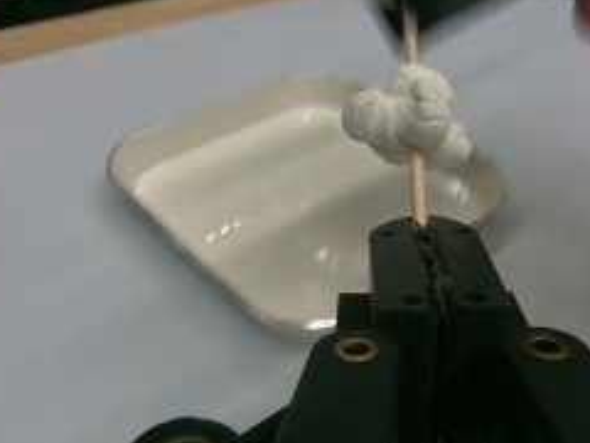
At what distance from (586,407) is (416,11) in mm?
93

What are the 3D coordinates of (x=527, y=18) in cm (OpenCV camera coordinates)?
(20.5, -17.9, 45.4)

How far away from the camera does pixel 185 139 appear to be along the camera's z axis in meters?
0.290

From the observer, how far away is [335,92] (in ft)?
1.072

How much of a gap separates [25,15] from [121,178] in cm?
191.1

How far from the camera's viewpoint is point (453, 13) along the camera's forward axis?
119 mm

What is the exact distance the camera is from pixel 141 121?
1.051ft

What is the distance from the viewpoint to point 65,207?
0.264 m

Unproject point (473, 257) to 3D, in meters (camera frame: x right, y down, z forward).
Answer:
(0.031, 0.006, 0.089)

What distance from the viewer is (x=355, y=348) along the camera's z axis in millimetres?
73

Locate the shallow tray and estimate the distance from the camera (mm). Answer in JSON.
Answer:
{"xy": [143, 173], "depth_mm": 277}

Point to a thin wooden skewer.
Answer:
(414, 193)

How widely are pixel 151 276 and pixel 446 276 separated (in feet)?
0.561

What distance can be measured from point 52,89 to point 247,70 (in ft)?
0.383

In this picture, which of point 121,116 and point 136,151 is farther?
point 121,116

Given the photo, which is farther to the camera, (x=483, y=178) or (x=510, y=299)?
(x=483, y=178)

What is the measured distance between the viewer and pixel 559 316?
213mm

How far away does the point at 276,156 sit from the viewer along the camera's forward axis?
0.294m

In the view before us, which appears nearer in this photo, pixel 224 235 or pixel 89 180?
pixel 224 235
